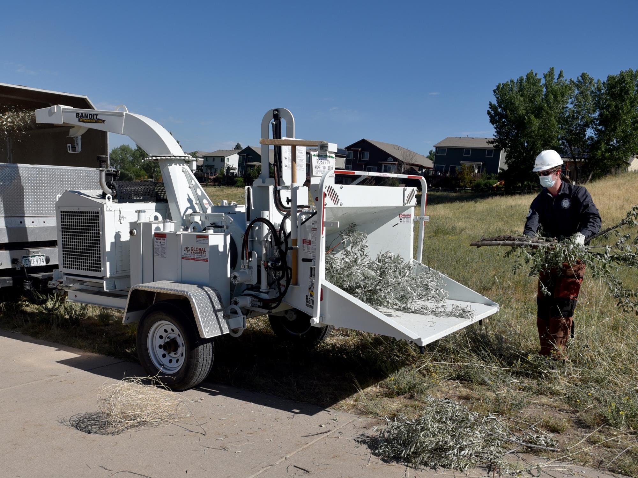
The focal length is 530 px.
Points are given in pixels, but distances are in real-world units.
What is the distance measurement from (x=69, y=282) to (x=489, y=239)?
4778 millimetres

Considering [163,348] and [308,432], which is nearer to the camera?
[308,432]

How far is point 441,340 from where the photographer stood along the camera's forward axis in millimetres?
5859

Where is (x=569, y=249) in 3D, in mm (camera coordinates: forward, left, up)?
(4906, -2314, -99)

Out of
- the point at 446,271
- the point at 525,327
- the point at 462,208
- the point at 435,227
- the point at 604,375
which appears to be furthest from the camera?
the point at 462,208

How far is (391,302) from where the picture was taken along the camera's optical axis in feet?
17.3

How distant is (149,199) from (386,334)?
3634 mm

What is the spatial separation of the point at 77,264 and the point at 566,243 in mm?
5198

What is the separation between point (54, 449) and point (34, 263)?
434 cm

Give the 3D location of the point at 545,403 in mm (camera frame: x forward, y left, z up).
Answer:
(4613, -1960, -1429)

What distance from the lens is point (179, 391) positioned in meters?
5.02

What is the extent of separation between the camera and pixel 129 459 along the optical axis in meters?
3.71

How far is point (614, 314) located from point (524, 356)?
67.4 inches

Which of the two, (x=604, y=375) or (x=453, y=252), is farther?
(x=453, y=252)

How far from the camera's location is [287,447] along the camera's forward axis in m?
3.93

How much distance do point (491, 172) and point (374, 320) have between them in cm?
6796

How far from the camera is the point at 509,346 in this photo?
5691 mm

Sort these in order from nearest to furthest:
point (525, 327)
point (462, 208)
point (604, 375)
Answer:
point (604, 375), point (525, 327), point (462, 208)

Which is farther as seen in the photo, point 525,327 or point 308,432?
point 525,327

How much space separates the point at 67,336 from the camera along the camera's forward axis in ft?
22.9

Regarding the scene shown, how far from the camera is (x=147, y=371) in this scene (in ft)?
17.3

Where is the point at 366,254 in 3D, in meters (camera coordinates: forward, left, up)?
(5.70, -0.51, -0.17)

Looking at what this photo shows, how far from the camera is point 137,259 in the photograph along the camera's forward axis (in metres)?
5.67
